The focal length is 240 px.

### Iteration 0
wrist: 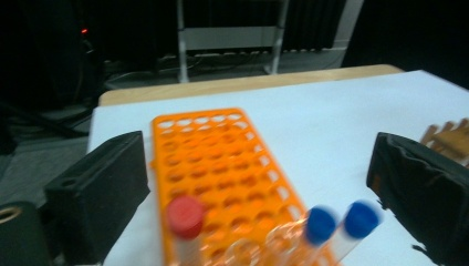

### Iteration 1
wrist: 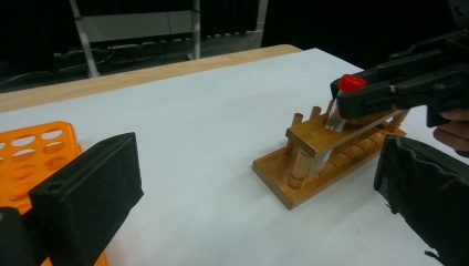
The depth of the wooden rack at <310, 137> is 20.9 cm.
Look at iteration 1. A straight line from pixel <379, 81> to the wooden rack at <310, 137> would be 8.9 cm long.
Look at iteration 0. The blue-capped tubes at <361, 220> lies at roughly 12.9 cm from the camera.
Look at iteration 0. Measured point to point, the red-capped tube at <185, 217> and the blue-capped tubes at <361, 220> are 9.4 cm apart.
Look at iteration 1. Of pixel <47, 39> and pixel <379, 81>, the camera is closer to pixel <379, 81>.
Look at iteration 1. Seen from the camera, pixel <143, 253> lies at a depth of 20.3 cm.
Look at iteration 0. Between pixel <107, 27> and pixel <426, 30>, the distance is 190.5 cm.
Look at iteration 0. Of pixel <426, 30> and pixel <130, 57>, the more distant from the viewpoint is pixel <130, 57>.
